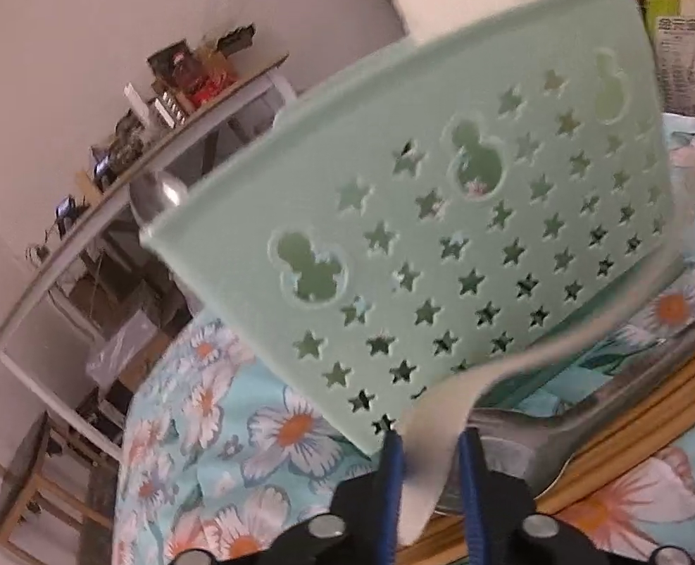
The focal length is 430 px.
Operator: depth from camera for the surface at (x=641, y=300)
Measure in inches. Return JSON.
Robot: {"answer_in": 6.2}
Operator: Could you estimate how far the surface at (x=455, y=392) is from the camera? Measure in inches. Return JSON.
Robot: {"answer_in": 5.2}
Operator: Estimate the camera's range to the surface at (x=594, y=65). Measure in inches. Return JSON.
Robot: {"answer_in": 4.5}
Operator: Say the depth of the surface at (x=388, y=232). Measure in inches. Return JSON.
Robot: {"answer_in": 5.0}
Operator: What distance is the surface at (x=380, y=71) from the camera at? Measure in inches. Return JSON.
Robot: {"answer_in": 4.2}
